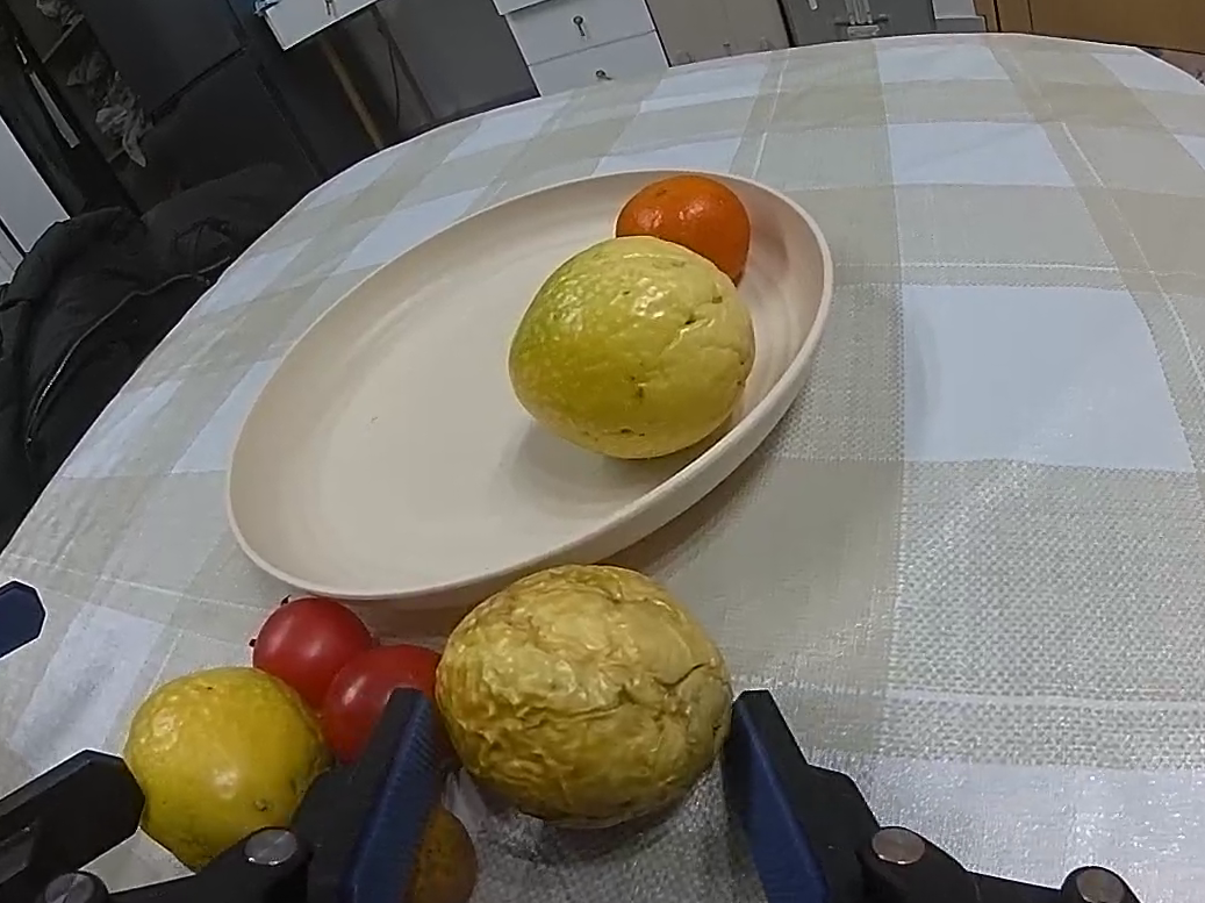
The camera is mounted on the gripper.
Input: Width of the yellow-green fruit at x=632, y=349 please. In inches, please.
Output: 2.0 inches
Input: Quick one: the yellow-green fruit at x=632, y=349 or the cream plate, which is farther out from the camera?
Output: the cream plate
